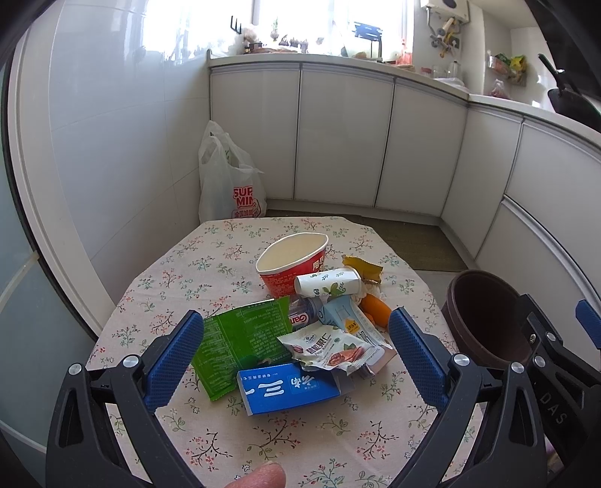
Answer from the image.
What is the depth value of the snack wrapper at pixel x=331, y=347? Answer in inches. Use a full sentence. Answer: Relative to the camera, the snack wrapper at pixel x=331, y=347 sits at a depth of 10.6 inches.
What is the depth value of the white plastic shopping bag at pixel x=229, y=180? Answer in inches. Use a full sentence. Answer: Relative to the camera, the white plastic shopping bag at pixel x=229, y=180 sits at a depth of 34.1 inches.
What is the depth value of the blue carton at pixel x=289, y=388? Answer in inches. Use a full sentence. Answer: Relative to the camera, the blue carton at pixel x=289, y=388 sits at a depth of 8.9 inches.
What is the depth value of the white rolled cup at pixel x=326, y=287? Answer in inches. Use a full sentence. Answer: Relative to the camera, the white rolled cup at pixel x=326, y=287 sits at a depth of 12.1 inches.
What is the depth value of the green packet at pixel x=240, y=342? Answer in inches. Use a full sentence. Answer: Relative to the camera, the green packet at pixel x=240, y=342 sits at a depth of 10.3 inches.
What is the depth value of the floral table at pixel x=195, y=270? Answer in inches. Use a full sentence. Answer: Relative to the camera, the floral table at pixel x=195, y=270 sits at a depth of 17.3 inches.
